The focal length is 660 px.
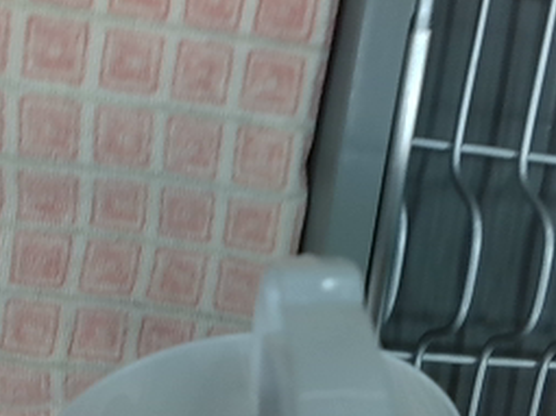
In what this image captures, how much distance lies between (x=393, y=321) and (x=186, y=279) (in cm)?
12.6

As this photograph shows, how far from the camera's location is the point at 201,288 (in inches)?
8.67

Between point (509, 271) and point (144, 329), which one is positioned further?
point (509, 271)

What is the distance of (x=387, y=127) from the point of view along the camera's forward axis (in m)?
0.202

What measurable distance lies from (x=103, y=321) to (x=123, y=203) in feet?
0.130

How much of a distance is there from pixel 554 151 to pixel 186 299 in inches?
7.58

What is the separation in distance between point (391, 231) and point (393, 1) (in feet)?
0.228

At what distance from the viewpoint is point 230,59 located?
0.207m

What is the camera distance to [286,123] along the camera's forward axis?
0.687 ft

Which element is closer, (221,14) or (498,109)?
(221,14)

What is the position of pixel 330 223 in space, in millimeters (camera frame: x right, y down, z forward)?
(16, 5, 205)

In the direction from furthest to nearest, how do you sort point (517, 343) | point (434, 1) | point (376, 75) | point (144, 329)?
point (517, 343) > point (434, 1) > point (144, 329) > point (376, 75)

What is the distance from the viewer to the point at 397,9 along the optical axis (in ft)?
0.643

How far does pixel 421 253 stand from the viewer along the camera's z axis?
30.8 centimetres

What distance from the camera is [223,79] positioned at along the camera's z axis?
0.681 feet

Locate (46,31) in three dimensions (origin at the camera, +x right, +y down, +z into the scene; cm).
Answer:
(-6.9, -5.3, 19.9)

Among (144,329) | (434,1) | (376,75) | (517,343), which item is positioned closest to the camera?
(376,75)

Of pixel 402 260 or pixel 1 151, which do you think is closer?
pixel 1 151

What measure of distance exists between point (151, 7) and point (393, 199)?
0.311ft

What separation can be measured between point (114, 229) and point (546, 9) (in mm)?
217

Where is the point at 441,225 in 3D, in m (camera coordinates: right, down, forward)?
(0.075, 0.008, 0.308)

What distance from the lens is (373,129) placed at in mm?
202

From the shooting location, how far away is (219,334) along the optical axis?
0.220 metres
